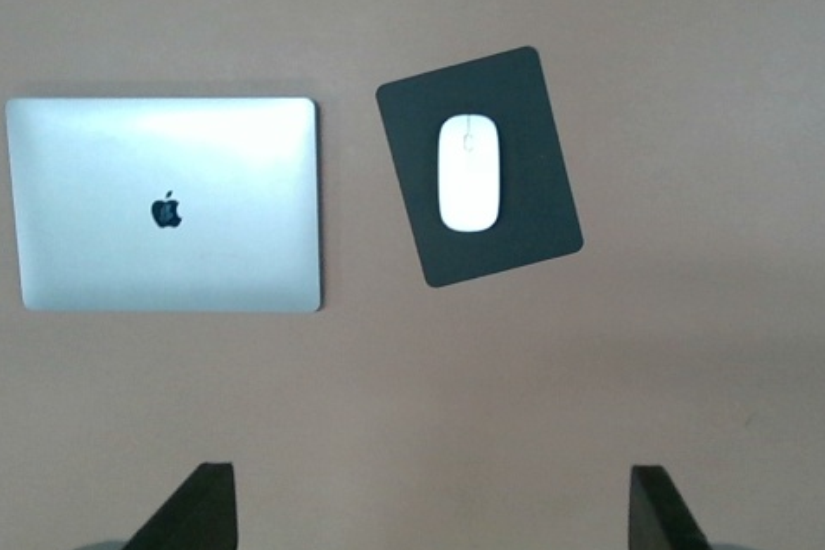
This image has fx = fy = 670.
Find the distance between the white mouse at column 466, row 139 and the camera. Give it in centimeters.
Around 64.2 cm
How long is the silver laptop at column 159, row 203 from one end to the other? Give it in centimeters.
Around 30.5 cm
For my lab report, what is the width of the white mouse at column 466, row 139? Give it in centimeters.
Around 5.8 cm
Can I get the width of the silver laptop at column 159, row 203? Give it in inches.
Around 8.3 in
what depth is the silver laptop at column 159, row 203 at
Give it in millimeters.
Around 660 mm
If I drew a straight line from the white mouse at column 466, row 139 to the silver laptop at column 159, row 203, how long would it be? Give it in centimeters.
Around 30.9 cm
